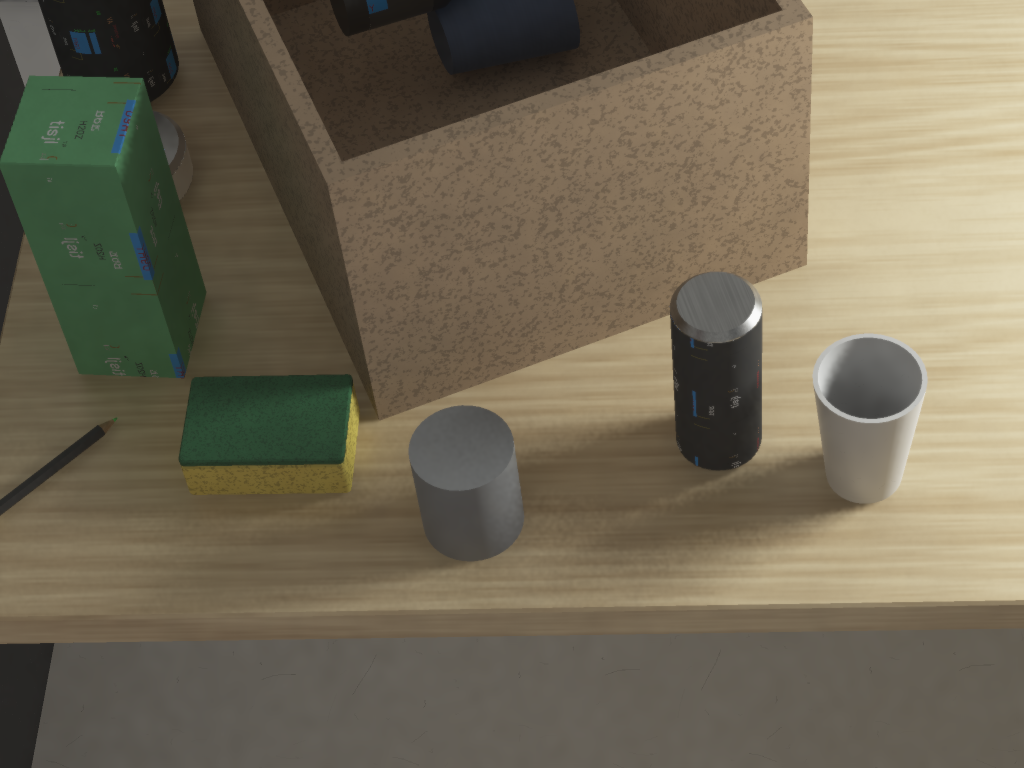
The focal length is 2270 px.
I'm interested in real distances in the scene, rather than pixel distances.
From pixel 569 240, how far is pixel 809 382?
0.18 metres

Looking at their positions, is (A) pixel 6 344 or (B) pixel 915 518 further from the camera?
(A) pixel 6 344

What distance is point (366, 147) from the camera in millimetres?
1585

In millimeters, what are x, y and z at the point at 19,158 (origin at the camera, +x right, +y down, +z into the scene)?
(-288, -132, 1327)

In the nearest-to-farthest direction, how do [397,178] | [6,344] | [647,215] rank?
[397,178]
[647,215]
[6,344]

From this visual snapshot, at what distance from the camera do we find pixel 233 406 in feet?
4.62

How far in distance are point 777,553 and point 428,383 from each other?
0.810 feet

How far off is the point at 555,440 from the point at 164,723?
1088mm

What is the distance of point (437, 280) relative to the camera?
1.36m

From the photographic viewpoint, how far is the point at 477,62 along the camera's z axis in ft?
5.20

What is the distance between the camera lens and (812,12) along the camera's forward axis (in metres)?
1.63

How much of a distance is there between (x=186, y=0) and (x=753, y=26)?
1.803ft

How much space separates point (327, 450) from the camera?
4.533 feet

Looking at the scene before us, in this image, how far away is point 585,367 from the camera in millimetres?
1452

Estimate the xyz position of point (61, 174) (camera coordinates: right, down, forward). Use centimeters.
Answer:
(-26.4, -12.3, 132.8)

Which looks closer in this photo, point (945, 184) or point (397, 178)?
point (397, 178)

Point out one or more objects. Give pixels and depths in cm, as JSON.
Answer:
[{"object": "box", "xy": [105, 224], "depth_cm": 135.9}, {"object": "cup", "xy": [867, 392], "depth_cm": 136.0}]

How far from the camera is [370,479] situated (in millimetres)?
1412
